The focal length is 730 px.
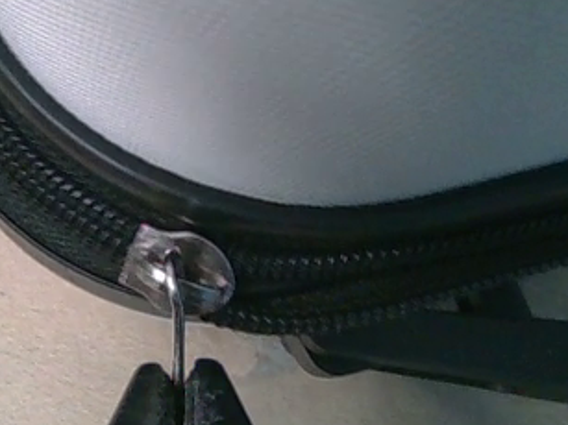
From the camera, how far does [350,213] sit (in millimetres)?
102

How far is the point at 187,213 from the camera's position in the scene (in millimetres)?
99

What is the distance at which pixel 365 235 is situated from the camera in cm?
10.3

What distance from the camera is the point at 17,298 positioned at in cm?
18.9

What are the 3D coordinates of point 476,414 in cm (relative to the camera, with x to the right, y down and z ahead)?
(5.0, 5.3, 20.5)

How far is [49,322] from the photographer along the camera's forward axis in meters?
0.189

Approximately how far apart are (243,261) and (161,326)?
9.9 cm

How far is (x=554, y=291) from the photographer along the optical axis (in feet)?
0.722

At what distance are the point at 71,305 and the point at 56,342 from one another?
10 millimetres

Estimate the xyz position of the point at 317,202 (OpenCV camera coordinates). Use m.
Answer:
(0.004, -0.002, 0.103)

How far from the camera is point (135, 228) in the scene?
0.324 ft

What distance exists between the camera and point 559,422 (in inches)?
8.23

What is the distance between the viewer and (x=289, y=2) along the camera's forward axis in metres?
0.073

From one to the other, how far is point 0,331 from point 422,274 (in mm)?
124

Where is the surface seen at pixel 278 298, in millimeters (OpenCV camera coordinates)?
(-1, 12, 106)
